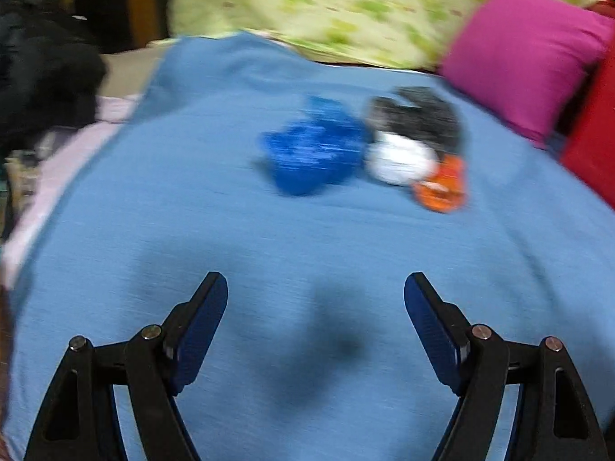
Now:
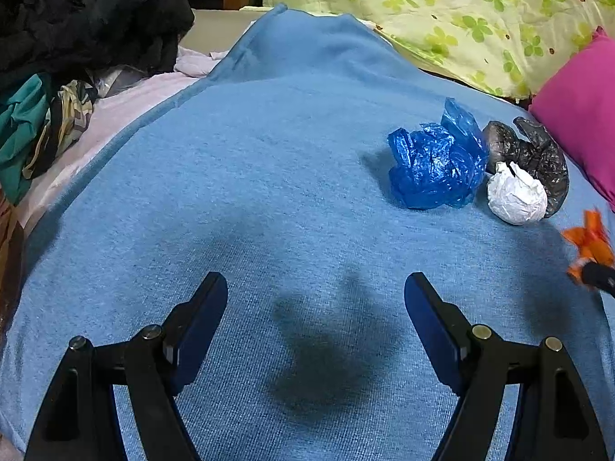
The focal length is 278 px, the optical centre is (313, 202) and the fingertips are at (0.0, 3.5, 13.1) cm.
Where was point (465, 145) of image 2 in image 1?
[335, 130]
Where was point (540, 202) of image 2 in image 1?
[422, 160]
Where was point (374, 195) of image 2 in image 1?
[262, 191]
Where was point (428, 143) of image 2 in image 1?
[296, 138]
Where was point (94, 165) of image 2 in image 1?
[49, 220]
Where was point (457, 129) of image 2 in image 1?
[321, 118]
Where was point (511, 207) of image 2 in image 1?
[392, 171]
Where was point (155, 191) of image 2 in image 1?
[99, 230]
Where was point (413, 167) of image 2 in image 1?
[285, 161]
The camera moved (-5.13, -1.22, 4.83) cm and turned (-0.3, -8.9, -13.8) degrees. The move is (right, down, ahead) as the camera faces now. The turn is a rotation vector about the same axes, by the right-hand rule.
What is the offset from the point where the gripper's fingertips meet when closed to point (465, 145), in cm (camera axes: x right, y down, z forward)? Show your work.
Match in image 1: (335, 130)
Lens distortion: too large to triangulate
Depth ≈ 19.8 cm
Right of the camera ≈ 12.3 cm
Down from the camera ≈ -4.6 cm
From the fingertips = (right, down, depth) − fingertips = (12.3, -4.6, 19.8) − (0.0, 3.5, 13.1) = (12.3, -8.1, 6.7) cm
Between the fingers? no
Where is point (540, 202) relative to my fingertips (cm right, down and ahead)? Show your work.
Match in image 1: (422, 160)
Lens distortion: too large to triangulate
Depth ≈ 17.6 cm
Right of the camera ≈ 19.1 cm
Down from the camera ≈ 0.0 cm
From the fingertips = (right, down, depth) − fingertips = (19.1, 0.0, 17.6) − (0.0, 3.5, 13.1) = (19.1, -3.5, 4.5) cm
Between the fingers? no
